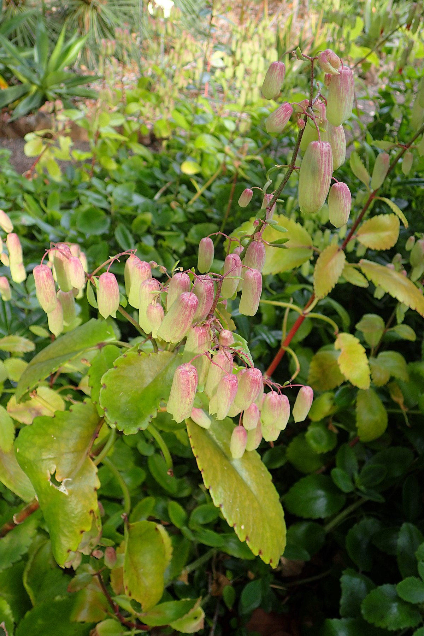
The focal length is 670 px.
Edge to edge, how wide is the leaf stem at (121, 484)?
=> 4 mm
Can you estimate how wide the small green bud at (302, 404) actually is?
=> 9 mm
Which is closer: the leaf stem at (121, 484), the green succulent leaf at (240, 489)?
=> the green succulent leaf
